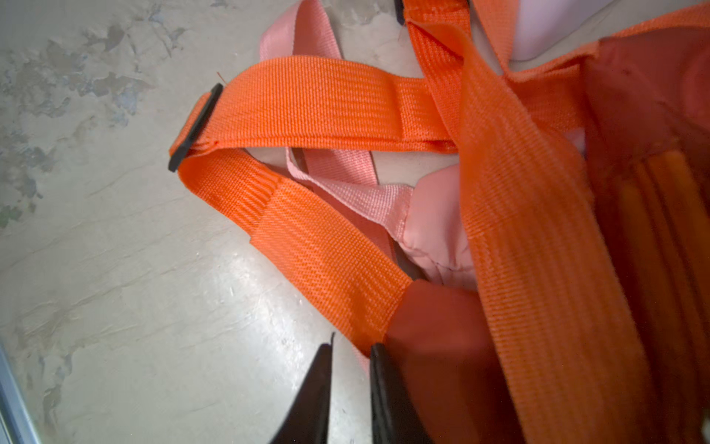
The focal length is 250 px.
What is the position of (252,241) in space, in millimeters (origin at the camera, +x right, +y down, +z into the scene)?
(-55, 11, 140)

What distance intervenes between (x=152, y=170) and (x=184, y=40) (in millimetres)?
91

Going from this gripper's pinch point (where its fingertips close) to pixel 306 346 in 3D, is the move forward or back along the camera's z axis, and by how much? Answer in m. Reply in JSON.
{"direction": "forward", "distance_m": 0.048}

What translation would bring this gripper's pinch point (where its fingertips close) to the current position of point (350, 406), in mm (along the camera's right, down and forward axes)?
(-1, 45, 42)

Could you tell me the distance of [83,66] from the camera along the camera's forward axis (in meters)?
0.183

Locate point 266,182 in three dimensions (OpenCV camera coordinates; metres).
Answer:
(-0.047, -0.019, 0.138)

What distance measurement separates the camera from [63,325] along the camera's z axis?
0.158 metres

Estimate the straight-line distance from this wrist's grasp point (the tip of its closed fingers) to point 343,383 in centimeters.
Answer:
5.6

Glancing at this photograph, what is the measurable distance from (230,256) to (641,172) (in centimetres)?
19.2

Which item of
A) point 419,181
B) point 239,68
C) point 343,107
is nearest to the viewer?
point 343,107

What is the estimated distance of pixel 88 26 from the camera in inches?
7.38

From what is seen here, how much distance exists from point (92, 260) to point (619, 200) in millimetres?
276

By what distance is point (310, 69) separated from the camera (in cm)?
11.9

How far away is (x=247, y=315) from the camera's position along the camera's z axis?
0.148 metres

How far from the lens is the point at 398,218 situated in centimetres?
13.9

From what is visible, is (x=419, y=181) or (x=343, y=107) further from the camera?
(x=419, y=181)

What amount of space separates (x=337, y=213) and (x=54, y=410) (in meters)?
0.207

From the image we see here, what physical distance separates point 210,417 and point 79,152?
0.189m

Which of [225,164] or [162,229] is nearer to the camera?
[225,164]

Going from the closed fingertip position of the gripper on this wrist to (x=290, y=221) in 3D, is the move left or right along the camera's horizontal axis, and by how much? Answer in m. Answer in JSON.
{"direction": "left", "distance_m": 0.033}

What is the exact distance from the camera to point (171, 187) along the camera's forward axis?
0.164 metres

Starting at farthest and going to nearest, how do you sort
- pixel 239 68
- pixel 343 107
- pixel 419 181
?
pixel 239 68, pixel 419 181, pixel 343 107

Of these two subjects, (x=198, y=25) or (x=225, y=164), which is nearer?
(x=225, y=164)

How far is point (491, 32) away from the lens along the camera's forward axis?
13.9 cm

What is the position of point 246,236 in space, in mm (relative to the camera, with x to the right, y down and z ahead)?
(-65, 10, 155)

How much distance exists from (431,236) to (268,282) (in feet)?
0.321

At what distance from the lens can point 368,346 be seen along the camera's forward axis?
0.118m
